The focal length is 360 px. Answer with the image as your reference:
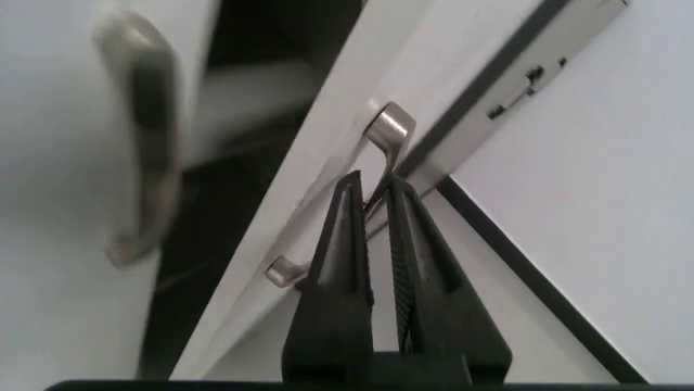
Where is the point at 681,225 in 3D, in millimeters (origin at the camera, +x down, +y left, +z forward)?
(57, -779, 796)

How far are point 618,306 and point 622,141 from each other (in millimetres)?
408

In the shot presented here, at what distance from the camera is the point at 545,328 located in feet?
3.294

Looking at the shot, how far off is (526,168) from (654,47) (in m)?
0.365

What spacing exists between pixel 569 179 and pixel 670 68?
303 mm

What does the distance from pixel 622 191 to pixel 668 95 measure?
23.2 centimetres

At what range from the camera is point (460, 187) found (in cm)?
109.3

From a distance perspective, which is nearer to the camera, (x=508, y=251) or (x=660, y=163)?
(x=660, y=163)

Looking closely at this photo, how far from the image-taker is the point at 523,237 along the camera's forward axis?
3.403 feet

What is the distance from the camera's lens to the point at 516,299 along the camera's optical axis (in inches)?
40.33

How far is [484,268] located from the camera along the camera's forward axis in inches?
39.98

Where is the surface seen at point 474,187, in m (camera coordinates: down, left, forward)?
(-0.040, -0.399, 1.071)

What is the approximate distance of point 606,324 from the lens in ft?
2.896

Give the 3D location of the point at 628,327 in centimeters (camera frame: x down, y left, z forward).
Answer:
(31.9, -71.7, 87.0)

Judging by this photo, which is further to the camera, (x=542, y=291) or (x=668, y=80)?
(x=542, y=291)

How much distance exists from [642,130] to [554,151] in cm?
18.0

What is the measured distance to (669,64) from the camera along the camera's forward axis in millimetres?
723

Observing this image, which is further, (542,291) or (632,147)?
(542,291)

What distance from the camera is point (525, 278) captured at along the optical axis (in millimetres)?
1062

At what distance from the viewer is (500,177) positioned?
1.014 metres

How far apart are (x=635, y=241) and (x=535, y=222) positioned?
232 millimetres
